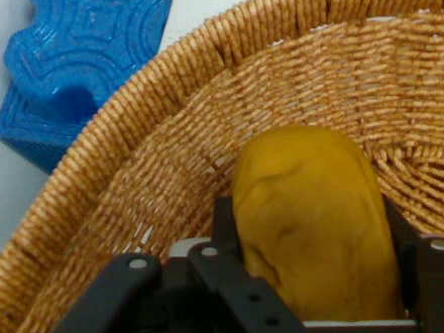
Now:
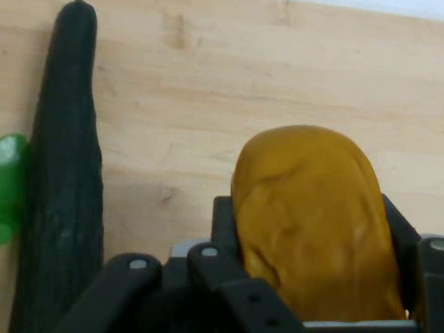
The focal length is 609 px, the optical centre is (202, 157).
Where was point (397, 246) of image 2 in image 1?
on the gripper
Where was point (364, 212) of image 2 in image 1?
moved
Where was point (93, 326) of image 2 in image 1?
on the gripper
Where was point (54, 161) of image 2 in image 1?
out of view
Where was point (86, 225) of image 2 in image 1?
out of view
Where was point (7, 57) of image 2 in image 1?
out of view
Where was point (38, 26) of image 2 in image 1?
out of view
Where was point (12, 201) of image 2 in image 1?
out of view
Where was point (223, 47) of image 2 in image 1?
out of view
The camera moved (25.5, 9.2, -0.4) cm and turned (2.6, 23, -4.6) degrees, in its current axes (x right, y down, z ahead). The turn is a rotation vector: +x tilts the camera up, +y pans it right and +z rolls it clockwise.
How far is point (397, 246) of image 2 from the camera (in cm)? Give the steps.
Same point in image 1: it moves with the camera, so can't triangulate
Depth ~ 15.9 cm
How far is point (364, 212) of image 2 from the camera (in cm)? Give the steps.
Same point in image 1: it moved, so can't triangulate
Depth ~ 16.0 cm
